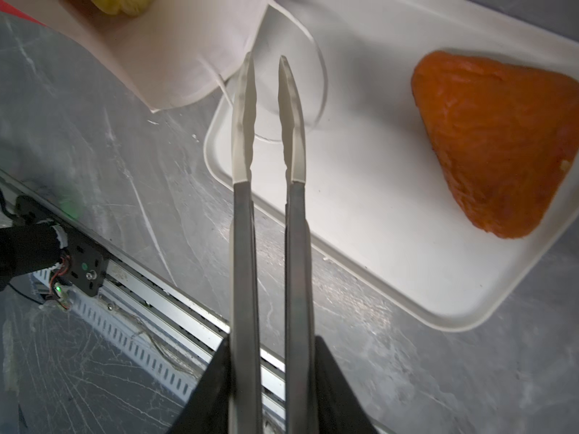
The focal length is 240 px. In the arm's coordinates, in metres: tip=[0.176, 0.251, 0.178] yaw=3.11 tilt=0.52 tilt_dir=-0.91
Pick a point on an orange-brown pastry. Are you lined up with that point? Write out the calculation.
Orange-brown pastry: pixel (504, 116)
Spot straight below the gripper: (268, 349)
Error right in the picture ≈ 0.121 m
Error up in the picture ≈ 0.103 m
Picture right, in the arm's axes = (cos(yaw), sin(yaw)) = (cos(3.11), sin(3.11)) = (-1.000, 0.032)
Picture up, in the arm's axes = (-sin(yaw), cos(yaw)) = (-0.032, -1.000)
Move = error right × picture right + error up × picture up = 0.121 × (-1.000, 0.032) + 0.103 × (-0.032, -1.000) = (-0.124, -0.099) m
Target = tip + move = (0.176, 0.251) + (-0.124, -0.099) = (0.052, 0.152) m
Length of the move = √((-0.124)² + (-0.099)²) = 0.159 m
Lined up (within 0.02 m)? 0.159 ≥ 0.02, so no
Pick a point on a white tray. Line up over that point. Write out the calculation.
White tray: pixel (391, 226)
Spot straight below the gripper: (268, 349)
Error right in the picture ≈ 0.060 m
Error up in the picture ≈ 0.026 m
Picture right, in the arm's axes = (cos(yaw), sin(yaw)) = (cos(3.11), sin(3.11)) = (-1.000, 0.032)
Picture up, in the arm's axes = (-sin(yaw), cos(yaw)) = (-0.032, -1.000)
Move = error right × picture right + error up × picture up = 0.060 × (-1.000, 0.032) + 0.026 × (-0.032, -1.000) = (-0.061, -0.024) m
Target = tip + move = (0.176, 0.251) + (-0.061, -0.024) = (0.115, 0.227) m
Length of the move = √((-0.061)² + (-0.024)²) = 0.066 m
Lined up before moving (within 0.02 m)? 0.066 ≥ 0.02, so no
